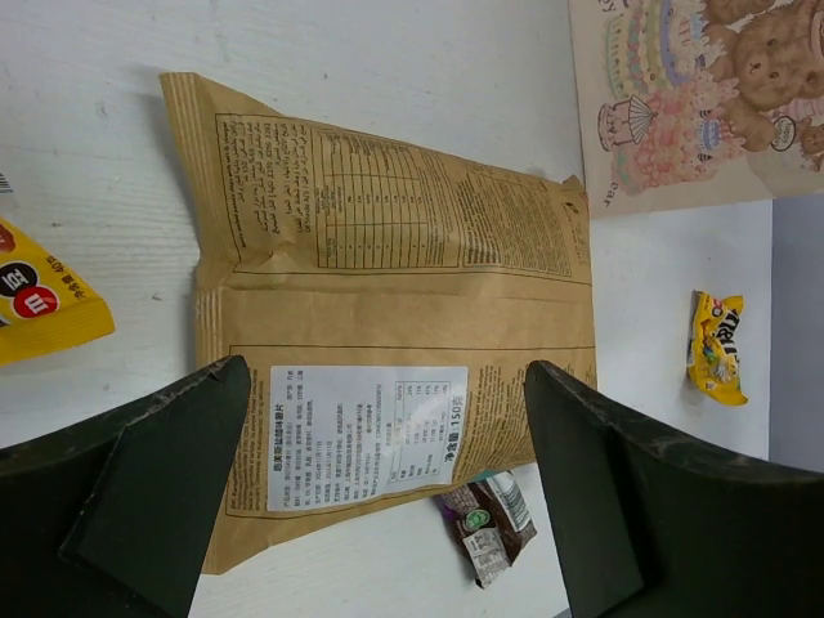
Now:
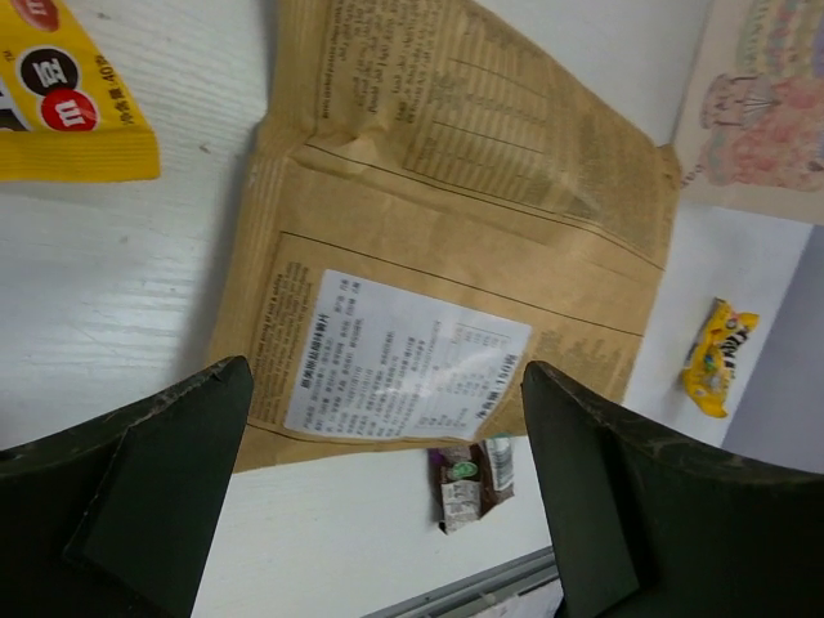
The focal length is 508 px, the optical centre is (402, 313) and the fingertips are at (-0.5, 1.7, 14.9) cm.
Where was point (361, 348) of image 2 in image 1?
[317, 425]
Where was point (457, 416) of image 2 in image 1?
[425, 463]
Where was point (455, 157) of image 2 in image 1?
[355, 247]
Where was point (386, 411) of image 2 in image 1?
[355, 474]
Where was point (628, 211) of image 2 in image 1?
[529, 245]
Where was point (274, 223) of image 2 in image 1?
[223, 341]
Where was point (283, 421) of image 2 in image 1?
[266, 505]
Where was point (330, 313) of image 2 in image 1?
[283, 402]
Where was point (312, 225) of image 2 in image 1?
[252, 334]
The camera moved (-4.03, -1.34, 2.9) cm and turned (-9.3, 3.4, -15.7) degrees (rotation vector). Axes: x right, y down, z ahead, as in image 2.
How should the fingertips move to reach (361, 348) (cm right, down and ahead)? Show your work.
Same point in image 1: (317, 425)
Lens distortion: small
With the camera's turn undone = (317, 425) rotated by (9.3, -3.4, 15.7) degrees = (272, 312)
Parallax in x = 272 - 361 = -89 px
Pixels from centre = 272 - 402 = -130 px
Depth = (focal length * move right - pixels from centre * move ahead) / parallax = (508 * (-4.03) - (-130) * 2.9) / (-89) = (-2047.24 - (-377)) / (-89) = -1670.24 / (-89) = 18.8 cm
Right of the camera = (x - centre x) * depth / focal length = (361 - 402) * 18.8 / 508 = -1.5 cm
Down from the camera = (y - centre y) * depth / focal length = (348 - 313) * 18.8 / 508 = 1.3 cm
Offset = (right, down, depth) - fingertips = (-1.5, 1.3, 18.8) - (-0.5, 1.7, 14.9) = (-1.0, -0.4, 3.9) cm
Between the fingers? no
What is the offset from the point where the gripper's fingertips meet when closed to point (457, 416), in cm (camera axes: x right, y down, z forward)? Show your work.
Same point in image 1: (425, 463)
Lens distortion: small
With the camera's turn undone = (425, 463) rotated by (9.3, -3.4, 15.7) degrees = (366, 374)
Parallax in x = 366 - 457 = -91 px
Pixels from centre = 366 - 402 = -36 px
Depth = (focal length * move right - pixels from centre * move ahead) / parallax = (508 * (-4.03) - (-36) * 2.9) / (-91) = (-2047.24 - (-104.4)) / (-91) = -1942.84 / (-91) = 21.3 cm
Right of the camera = (x - centre x) * depth / focal length = (457 - 402) * 21.3 / 508 = 2.3 cm
Down from the camera = (y - centre y) * depth / focal length = (416 - 313) * 21.3 / 508 = 4.3 cm
Offset = (right, down, depth) - fingertips = (2.3, 4.3, 21.3) - (-0.5, 1.7, 14.9) = (2.8, 2.6, 6.4) cm
Between the fingers? no
